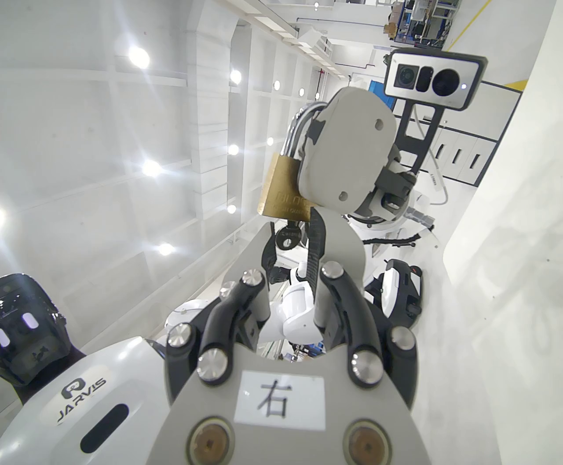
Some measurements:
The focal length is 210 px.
nearer item, the spot at (235,377) vs the lock @ (283,189):
the spot at (235,377)
shallower of the spot at (159,51) and the spot at (360,317):
the spot at (360,317)
the spot at (193,31) z-depth:
273.8 cm
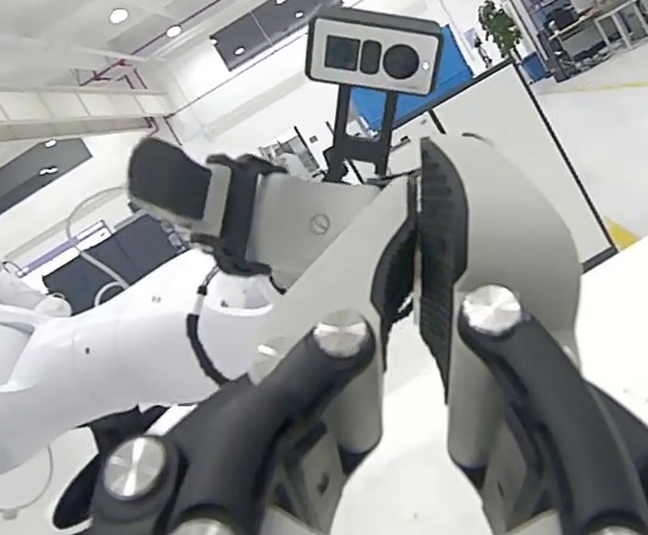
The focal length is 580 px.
nearer item, the spot at (582,60) vs the spot at (73,156):
the spot at (582,60)
shallower of the spot at (625,10) and the spot at (279,7):
the spot at (625,10)
the spot at (604,16) z-depth:
551.6 cm
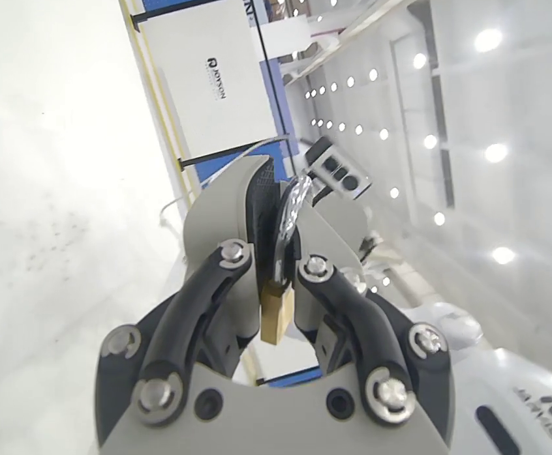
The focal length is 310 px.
nearer item, the brass padlock @ (275,310) vs the spot at (169,120):
the brass padlock @ (275,310)
shallower of the spot at (261,415) and the spot at (258,87):
the spot at (261,415)
the spot at (17,77) z-depth:
28.4 cm
